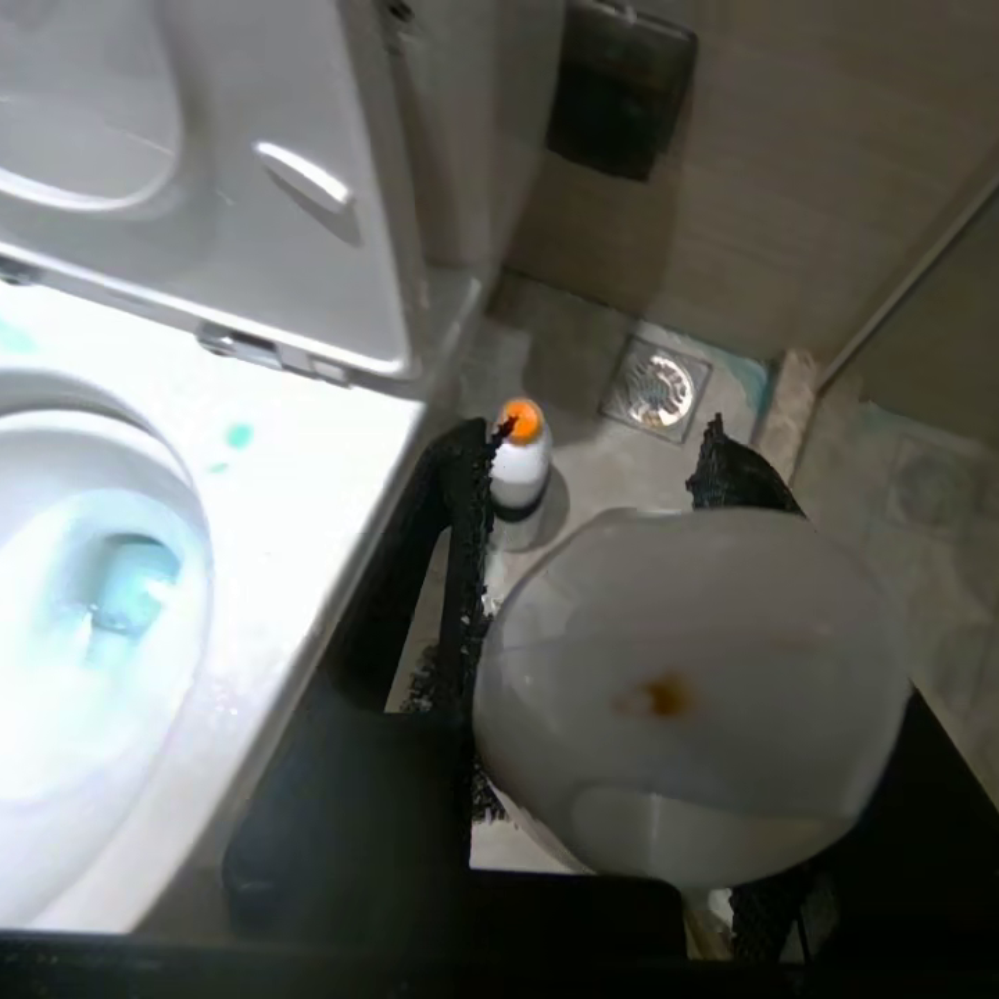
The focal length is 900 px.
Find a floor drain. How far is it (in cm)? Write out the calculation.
Pixel: (658, 385)
Opposite edges: (613, 374), (697, 404)
Apparent span = √((697 − 613)² + (404 − 374)²) = 89 px
Actual span ≈ 9.8 cm
Distance = focal length × actual span / apparent span = 900 × 9.8 / 89 = 99.1 cm
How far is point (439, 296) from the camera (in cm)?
53.9
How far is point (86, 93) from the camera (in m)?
0.409
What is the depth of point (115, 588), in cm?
71.1
